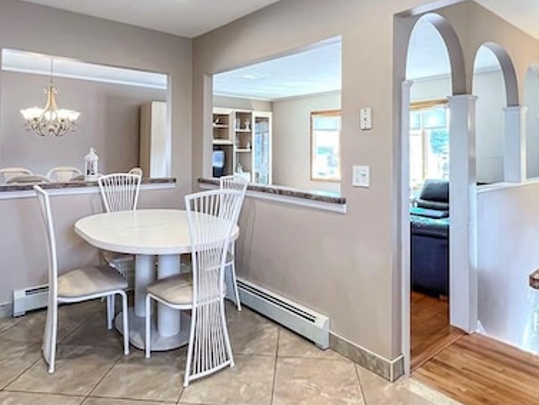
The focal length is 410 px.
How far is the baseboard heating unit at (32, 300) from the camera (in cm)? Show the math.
Endpoints: (12, 300), (47, 300)
True size ≈ 27.0 cm
Size in the image = 47 - 12 = 35 px
Distance = focal length · true size / size in the image = 410 · 27.0 / 35 = 316.3 cm
